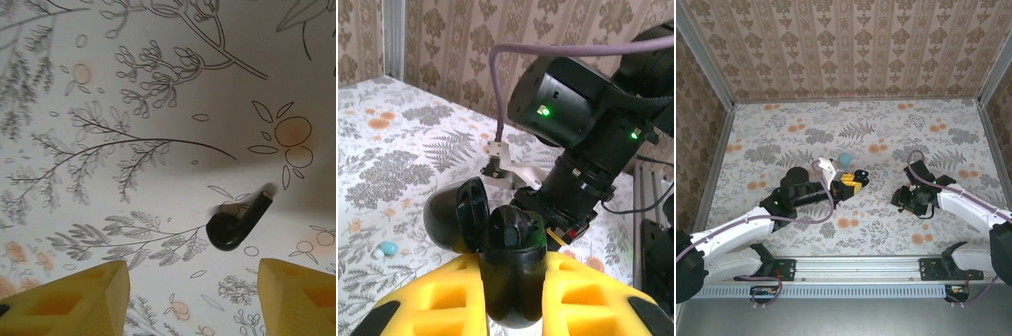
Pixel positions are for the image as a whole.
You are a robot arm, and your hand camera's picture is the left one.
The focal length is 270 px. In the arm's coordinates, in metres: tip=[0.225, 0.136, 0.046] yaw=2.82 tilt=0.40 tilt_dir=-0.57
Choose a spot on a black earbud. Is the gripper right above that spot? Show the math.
Black earbud: at (237, 223)
Spot straight below the gripper: (218, 228)
Gap right in the picture ≈ 0.008 m
Gap up in the picture ≈ 0.004 m
Picture right, in the arm's axes = (cos(yaw), sin(yaw)) = (cos(2.82), sin(2.82)) = (-0.949, 0.316)
Picture up, in the arm's axes = (-sin(yaw), cos(yaw)) = (-0.316, -0.949)
Move = gap right × picture right + gap up × picture up = 0.008 × (-0.949, 0.316) + 0.004 × (-0.316, -0.949) = (-0.009, -0.001) m
New position = tip + move = (0.225, 0.136) + (-0.009, -0.001) = (0.216, 0.135) m
Distance to move = √((-0.009)² + (-0.001)²) = 0.009 m
Lined up (within 0.02 m)? 0.009 < 0.02, so yes
